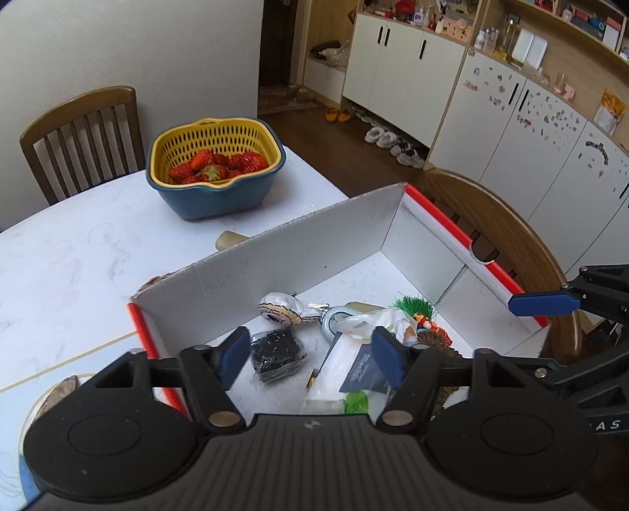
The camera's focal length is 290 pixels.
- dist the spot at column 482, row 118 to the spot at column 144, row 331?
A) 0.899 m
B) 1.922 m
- B) 1.922 m
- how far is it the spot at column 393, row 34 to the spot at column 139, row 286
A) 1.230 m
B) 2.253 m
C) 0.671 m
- B) 2.253 m
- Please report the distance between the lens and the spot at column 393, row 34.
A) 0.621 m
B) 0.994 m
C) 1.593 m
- C) 1.593 m
